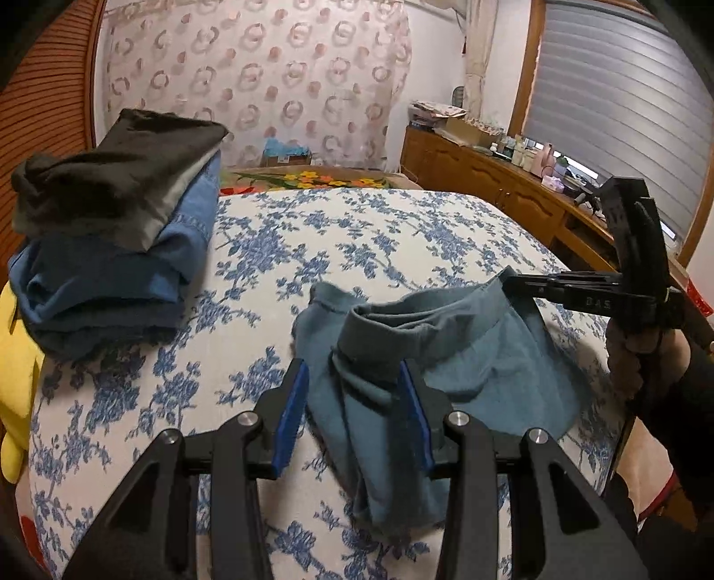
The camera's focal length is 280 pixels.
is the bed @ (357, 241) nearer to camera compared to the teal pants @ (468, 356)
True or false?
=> false
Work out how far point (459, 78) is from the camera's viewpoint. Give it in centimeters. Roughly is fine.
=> 174 centimeters
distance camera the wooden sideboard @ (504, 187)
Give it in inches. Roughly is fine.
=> 51 inches
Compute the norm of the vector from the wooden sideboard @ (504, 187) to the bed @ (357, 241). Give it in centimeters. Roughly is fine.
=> 143 centimeters
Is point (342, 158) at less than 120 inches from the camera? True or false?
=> true
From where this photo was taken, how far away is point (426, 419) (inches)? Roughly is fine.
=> 3 inches
